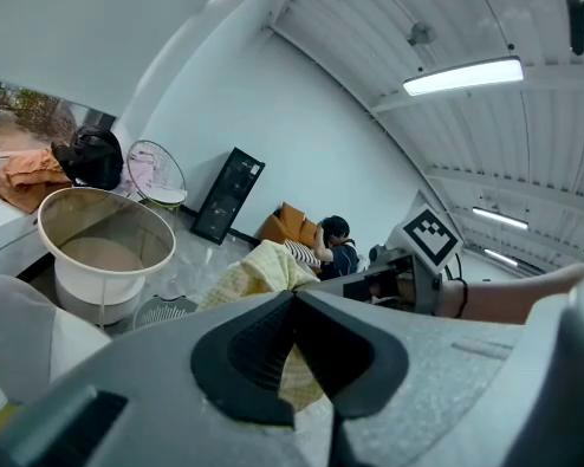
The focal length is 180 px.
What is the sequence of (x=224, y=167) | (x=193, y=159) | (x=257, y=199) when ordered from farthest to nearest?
(x=257, y=199) → (x=193, y=159) → (x=224, y=167)

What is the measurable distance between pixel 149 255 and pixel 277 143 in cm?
197.7

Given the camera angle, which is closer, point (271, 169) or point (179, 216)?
point (179, 216)

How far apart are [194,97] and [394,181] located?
3.586 metres

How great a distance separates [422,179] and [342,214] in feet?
7.525

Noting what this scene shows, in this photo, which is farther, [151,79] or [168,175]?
[168,175]

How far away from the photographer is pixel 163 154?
1189mm

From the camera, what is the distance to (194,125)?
1771 millimetres

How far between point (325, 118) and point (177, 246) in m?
2.484

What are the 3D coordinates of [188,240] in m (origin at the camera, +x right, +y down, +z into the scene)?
(-1.060, 0.099, 1.705)

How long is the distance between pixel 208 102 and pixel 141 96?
1.160m

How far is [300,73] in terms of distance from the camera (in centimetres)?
186.1

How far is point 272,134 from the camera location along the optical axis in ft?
6.907

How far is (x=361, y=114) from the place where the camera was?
2.358 meters

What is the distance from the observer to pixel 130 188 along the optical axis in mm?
862

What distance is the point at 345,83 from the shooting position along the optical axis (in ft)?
6.453

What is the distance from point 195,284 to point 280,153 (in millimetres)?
1865

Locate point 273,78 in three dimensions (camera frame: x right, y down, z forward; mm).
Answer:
(-251, -2016, 1797)

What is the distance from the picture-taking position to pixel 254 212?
2450 mm

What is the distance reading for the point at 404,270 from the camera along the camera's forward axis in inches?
6.63

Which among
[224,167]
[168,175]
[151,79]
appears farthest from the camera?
[224,167]

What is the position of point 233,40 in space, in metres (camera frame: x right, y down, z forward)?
(-0.604, -1.876, 1.096)

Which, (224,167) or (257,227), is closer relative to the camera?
(224,167)
